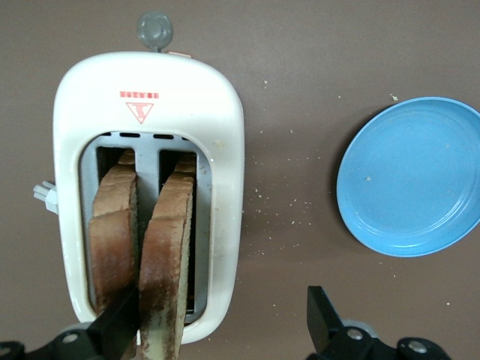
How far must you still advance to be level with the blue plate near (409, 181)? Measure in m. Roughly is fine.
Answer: 0.20 m forward.
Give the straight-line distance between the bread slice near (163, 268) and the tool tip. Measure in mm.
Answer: Something like 42 mm.
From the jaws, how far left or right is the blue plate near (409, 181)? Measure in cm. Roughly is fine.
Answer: It's 22 cm right.
